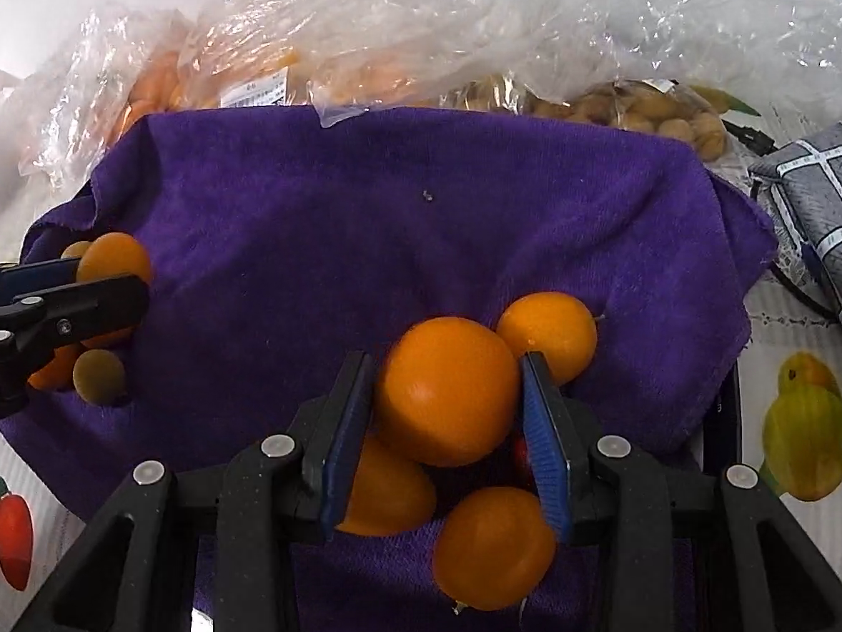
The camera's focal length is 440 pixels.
The orange at pixel (449, 379) — how wide is it in reality? Report lengths in centimetres.
Answer: It's about 3.4 centimetres across.
Which one is farther, camera-wise: the purple towel or the orange at pixel (449, 379)?
Answer: The purple towel sits farther back.
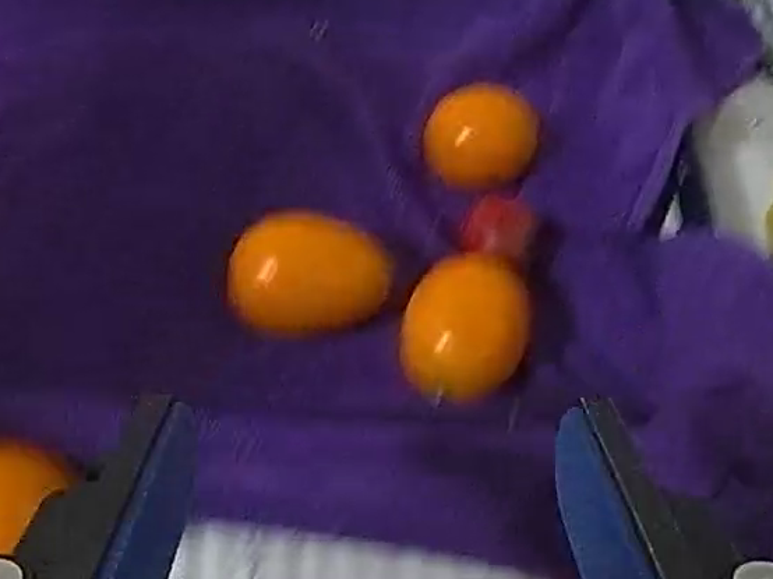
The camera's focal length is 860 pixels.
The small orange fruit at pixel (303, 271) — how wide is it in reality? Report lengths in centimetres.
Answer: It's about 4.2 centimetres across.
Which one is farther, camera-wise: the purple towel or the small orange fruit at pixel (303, 271)?
Answer: The purple towel sits farther back.
